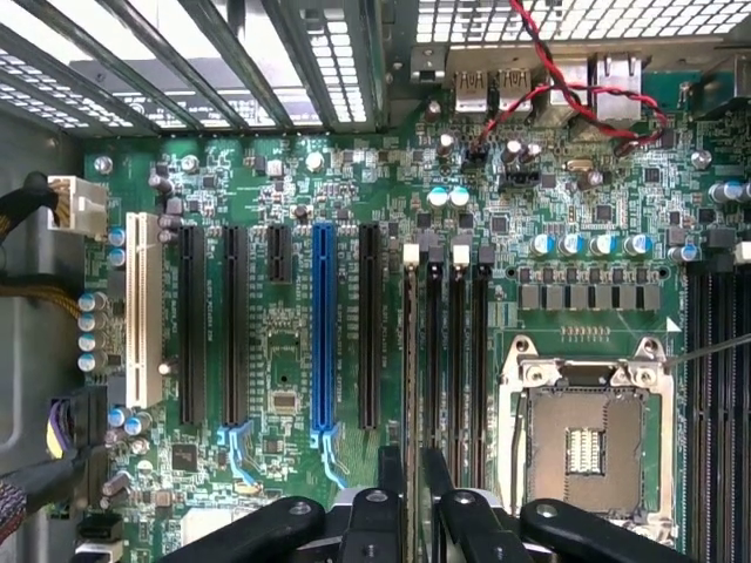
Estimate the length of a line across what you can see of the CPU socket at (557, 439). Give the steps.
Actual span: about 7.8 cm
Edge pixels: (496, 438), (672, 441)
Span in the image = sqrt((672 - 496)^2 + (441 - 438)^2) = 176 px
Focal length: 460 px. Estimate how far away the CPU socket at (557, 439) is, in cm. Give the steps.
Distance = focal length * actual span / span in the image = 460 * 7.8 / 176 = 20.4 cm
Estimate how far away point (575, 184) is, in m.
0.20
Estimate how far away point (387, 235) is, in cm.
21.0
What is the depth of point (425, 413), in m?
0.21
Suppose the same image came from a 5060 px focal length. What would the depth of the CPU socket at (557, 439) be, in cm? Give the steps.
Distance = focal length * actual span / span in the image = 5060 * 7.8 / 176 = 224.2 cm
